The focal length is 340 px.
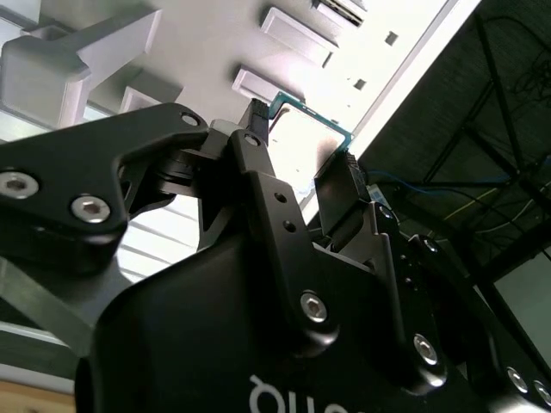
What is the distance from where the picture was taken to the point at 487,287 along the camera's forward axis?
115.6 centimetres

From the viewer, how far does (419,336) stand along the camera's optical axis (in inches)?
3.00

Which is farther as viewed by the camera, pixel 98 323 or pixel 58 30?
pixel 58 30

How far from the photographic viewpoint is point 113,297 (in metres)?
0.07

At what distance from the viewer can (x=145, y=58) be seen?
0.26 meters

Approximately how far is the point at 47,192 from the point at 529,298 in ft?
4.45

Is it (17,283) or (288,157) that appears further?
(288,157)

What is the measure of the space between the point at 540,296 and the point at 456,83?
72.0cm

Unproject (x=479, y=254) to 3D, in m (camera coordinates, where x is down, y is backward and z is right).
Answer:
(0.222, -1.532, 0.934)

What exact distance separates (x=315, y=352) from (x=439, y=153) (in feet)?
4.39

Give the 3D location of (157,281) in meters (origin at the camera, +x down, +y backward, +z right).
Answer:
(0.015, -0.065, -0.022)

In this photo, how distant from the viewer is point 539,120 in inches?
45.81

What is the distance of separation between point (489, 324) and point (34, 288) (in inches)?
4.53

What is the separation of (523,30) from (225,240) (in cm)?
129.6

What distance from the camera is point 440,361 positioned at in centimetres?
7.3

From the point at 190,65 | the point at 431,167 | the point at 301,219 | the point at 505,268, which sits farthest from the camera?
the point at 431,167

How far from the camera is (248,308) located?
69mm

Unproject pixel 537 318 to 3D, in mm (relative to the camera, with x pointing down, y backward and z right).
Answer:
(350, -1040, 814)

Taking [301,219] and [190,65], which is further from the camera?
[190,65]

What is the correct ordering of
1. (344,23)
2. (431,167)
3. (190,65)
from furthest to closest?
(431,167) → (190,65) → (344,23)

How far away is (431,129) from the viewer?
3.885 ft

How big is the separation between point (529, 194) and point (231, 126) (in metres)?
1.14

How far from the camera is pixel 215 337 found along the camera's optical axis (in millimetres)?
61
